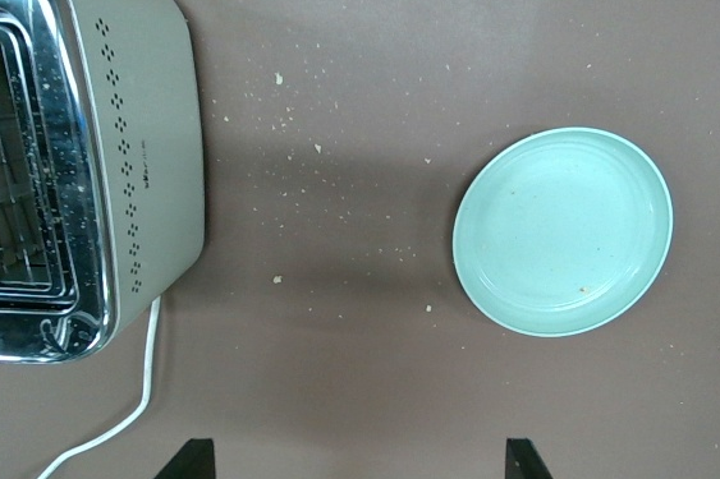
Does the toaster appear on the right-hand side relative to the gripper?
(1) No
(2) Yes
1
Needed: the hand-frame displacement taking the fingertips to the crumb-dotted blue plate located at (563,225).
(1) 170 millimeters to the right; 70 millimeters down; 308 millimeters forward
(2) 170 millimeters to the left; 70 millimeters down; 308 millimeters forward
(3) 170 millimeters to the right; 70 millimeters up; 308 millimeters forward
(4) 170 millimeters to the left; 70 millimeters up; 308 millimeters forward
3
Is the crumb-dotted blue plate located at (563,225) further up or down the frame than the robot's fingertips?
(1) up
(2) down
1
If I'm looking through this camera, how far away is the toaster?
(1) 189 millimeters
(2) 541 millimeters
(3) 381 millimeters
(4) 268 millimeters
4
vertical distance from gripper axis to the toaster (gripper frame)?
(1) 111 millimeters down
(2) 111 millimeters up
2
